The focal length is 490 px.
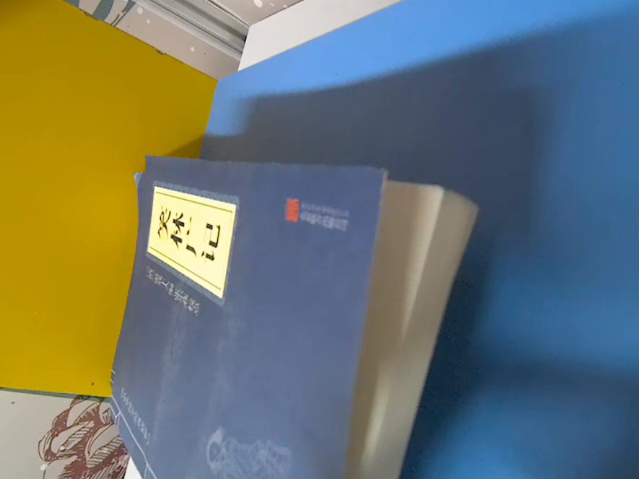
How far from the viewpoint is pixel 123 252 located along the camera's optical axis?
291 millimetres

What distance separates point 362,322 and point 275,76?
7.00 inches

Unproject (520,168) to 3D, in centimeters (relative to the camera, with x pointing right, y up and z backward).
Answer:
(5.1, 1.7, -12.9)

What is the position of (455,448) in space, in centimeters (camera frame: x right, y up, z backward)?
(3.5, -5.0, -12.3)

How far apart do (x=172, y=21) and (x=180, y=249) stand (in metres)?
0.58

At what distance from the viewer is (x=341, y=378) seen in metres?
0.11

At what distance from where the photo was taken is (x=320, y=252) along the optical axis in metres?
0.12

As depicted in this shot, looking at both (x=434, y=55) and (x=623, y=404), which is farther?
(x=434, y=55)

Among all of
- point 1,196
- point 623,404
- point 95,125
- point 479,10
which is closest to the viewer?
point 623,404

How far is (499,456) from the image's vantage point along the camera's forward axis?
11.4 centimetres

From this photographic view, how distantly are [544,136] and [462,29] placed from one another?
5.0 centimetres

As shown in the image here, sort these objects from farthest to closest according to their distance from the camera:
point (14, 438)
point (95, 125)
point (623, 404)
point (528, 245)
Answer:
point (14, 438), point (95, 125), point (528, 245), point (623, 404)

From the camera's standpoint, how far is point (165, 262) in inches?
8.64

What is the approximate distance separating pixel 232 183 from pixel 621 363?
0.12 m

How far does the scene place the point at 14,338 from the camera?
26.0 centimetres

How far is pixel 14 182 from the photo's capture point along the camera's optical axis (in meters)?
0.26

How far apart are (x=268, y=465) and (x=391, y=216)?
0.07 meters

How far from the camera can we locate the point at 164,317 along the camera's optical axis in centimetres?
21.3

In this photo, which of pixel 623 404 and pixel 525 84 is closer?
pixel 623 404

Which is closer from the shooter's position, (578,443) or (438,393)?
(578,443)

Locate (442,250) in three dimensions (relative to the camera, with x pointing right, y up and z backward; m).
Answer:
(0.025, -0.002, -0.103)

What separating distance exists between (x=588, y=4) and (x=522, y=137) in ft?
0.10

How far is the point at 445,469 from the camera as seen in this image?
12.5cm
